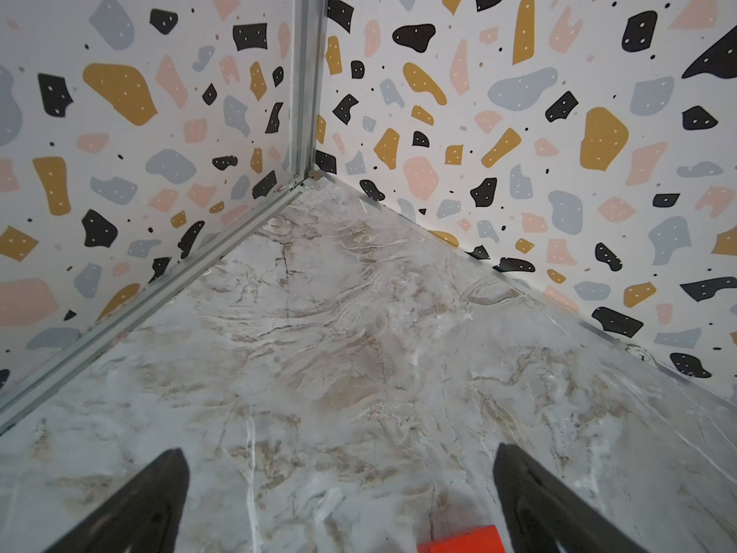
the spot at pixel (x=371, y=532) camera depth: 25.1 centimetres
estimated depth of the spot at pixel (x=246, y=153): 43.9 centimetres
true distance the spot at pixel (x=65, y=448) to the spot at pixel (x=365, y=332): 28.8 centimetres
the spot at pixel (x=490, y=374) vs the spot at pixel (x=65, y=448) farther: The spot at pixel (x=490, y=374)
